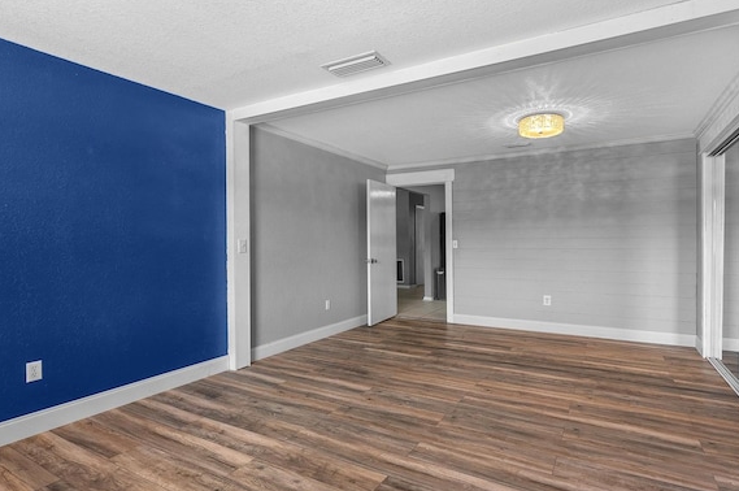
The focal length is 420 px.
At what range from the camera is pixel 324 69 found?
2.89m

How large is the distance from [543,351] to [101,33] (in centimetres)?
450

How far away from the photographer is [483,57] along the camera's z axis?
256cm

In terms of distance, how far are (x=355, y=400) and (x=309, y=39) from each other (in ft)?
7.99

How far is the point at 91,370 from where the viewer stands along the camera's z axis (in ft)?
9.54

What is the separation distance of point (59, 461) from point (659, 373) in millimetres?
4347

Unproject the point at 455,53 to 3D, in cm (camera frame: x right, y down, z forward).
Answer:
(54, -121, 263)

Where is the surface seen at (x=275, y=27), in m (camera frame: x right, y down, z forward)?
(-0.52, -1.21, 2.34)

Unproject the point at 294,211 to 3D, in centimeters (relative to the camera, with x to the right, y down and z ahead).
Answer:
(-84, -39, 473)

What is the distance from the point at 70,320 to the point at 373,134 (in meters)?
3.20

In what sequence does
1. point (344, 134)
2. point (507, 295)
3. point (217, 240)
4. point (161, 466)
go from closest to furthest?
point (161, 466)
point (217, 240)
point (344, 134)
point (507, 295)

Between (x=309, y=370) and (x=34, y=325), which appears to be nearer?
(x=34, y=325)

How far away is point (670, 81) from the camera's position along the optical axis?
3022 millimetres

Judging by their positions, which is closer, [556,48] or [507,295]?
[556,48]

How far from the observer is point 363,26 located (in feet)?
7.62

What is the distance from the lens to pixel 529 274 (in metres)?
5.40

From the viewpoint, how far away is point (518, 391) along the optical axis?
10.5 feet

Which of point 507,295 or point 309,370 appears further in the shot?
point 507,295

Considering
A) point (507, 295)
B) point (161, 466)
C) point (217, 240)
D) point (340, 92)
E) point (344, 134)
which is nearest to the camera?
point (161, 466)

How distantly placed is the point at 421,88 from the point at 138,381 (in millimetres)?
2979

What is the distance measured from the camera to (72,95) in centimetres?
280

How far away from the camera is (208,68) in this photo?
2905 mm

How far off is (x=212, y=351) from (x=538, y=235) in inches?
159
